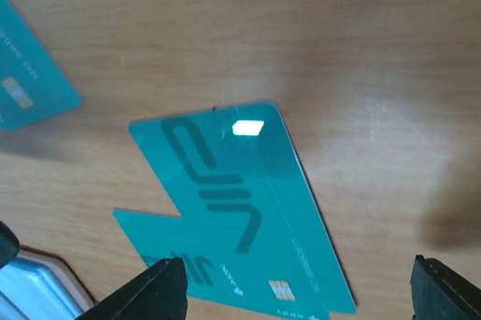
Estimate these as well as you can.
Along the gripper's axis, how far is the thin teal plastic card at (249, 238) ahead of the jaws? 2.9cm.
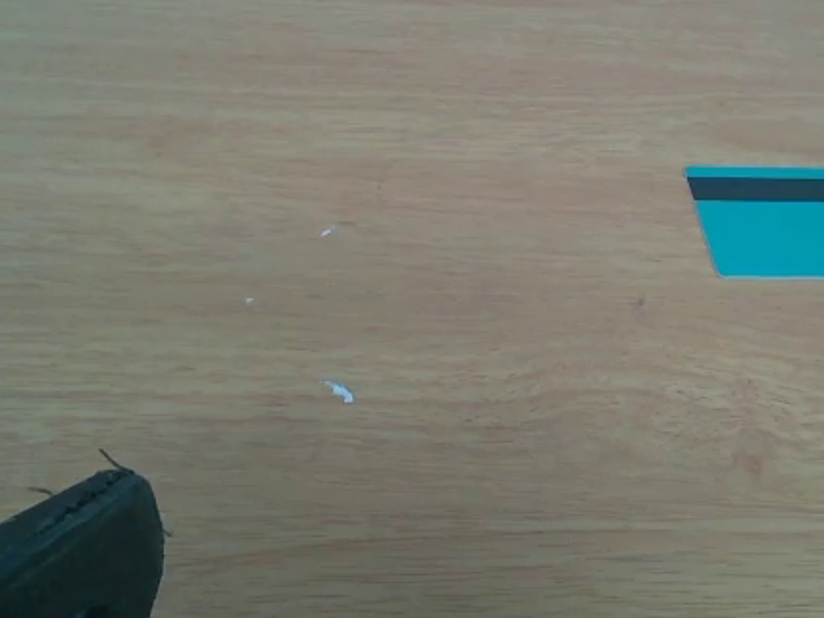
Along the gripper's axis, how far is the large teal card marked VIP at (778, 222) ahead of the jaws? 17.0cm.
